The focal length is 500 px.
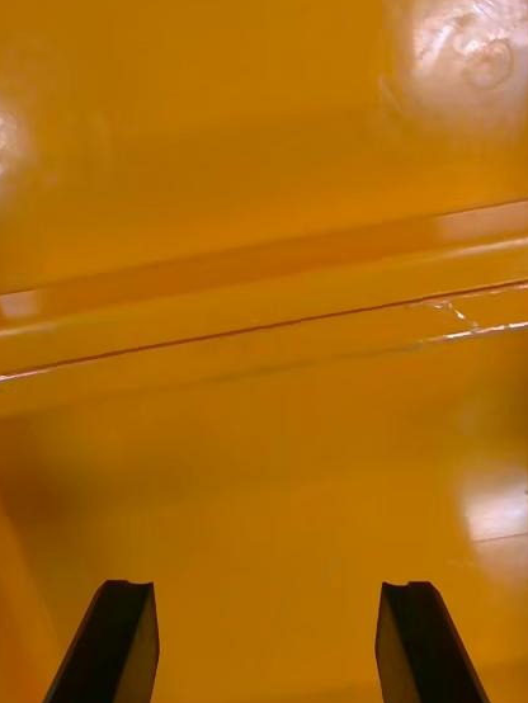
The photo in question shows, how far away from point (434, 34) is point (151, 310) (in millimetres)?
157

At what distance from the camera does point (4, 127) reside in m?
0.20

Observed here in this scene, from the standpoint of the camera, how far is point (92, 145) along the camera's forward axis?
20.7cm

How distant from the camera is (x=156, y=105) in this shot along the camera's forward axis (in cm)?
20.3

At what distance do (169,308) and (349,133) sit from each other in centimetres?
11.0

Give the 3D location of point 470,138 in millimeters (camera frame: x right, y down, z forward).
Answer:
(87, -89, 208)

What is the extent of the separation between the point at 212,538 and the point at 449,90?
0.24 metres

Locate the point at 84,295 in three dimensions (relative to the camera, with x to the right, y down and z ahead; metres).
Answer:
(-0.069, -0.022, 0.193)

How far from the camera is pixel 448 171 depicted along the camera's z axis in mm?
212

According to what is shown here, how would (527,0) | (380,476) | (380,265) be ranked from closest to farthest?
(380,265)
(527,0)
(380,476)

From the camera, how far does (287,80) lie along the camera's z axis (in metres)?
0.20

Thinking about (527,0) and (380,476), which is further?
(380,476)

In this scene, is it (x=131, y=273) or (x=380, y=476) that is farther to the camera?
(x=380, y=476)

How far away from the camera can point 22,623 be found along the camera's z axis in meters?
0.26

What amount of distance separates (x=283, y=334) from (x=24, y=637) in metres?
0.23

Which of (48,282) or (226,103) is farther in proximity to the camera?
(48,282)

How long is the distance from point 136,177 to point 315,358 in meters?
0.11

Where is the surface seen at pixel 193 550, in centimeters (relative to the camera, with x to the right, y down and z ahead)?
(-3.8, 10.6, 26.7)

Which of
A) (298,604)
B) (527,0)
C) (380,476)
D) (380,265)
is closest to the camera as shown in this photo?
(380,265)

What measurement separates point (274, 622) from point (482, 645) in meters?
0.12

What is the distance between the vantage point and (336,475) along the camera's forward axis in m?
0.25

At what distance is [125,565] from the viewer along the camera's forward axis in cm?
26.9

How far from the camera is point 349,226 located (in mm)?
218
